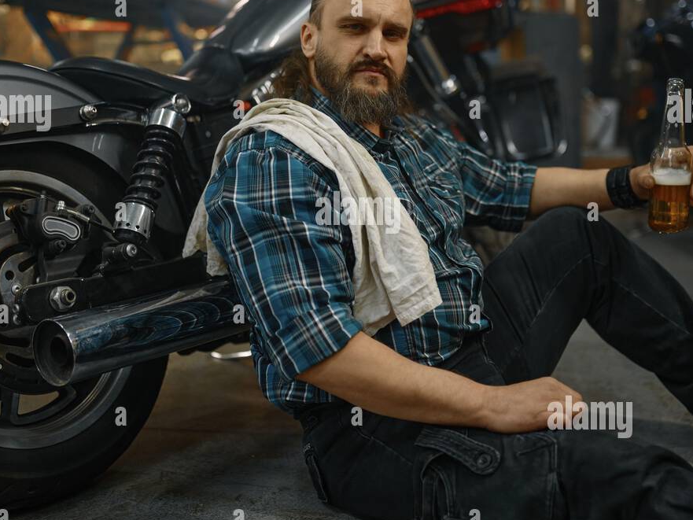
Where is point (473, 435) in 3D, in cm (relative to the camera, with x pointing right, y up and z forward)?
(17, -24, 116)

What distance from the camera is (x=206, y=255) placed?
4.92 ft

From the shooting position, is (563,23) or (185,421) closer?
(185,421)

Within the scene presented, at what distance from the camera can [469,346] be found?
1389 mm

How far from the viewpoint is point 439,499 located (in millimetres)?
1174

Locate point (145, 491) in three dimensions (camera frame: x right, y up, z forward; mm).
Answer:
(-362, -416, 1540)

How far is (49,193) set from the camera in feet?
4.76

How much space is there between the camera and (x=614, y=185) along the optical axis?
157 cm

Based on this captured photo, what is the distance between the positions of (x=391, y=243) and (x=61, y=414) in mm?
668

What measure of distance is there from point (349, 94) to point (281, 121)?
16cm

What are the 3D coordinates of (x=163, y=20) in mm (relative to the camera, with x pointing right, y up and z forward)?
(-638, 835, 2956)

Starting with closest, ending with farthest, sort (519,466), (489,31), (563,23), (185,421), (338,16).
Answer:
(519,466)
(338,16)
(185,421)
(489,31)
(563,23)

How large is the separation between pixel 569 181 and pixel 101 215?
34.4 inches

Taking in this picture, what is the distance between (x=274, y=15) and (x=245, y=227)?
0.90m

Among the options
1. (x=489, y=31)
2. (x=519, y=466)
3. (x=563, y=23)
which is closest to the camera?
(x=519, y=466)

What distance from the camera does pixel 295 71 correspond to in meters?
1.45

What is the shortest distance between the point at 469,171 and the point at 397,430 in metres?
0.61

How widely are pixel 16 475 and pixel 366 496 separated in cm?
56

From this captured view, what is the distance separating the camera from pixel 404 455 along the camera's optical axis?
1.20 meters

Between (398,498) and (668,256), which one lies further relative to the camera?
(668,256)

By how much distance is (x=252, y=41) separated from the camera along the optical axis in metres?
1.87

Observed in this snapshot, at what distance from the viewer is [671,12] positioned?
12.1 ft

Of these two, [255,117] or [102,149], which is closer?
[255,117]
